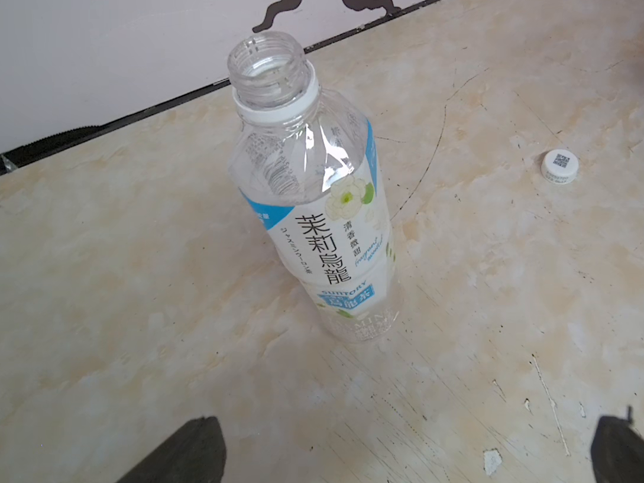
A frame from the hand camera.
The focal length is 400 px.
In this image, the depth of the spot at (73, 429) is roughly 33 centimetres.
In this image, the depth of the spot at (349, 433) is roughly 27 centimetres.
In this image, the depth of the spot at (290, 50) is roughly 14 centimetres.
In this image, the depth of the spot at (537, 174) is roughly 32 centimetres.
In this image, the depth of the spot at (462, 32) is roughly 44 centimetres.
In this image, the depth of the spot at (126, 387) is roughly 33 centimetres.
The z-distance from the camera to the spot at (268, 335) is 32 centimetres.
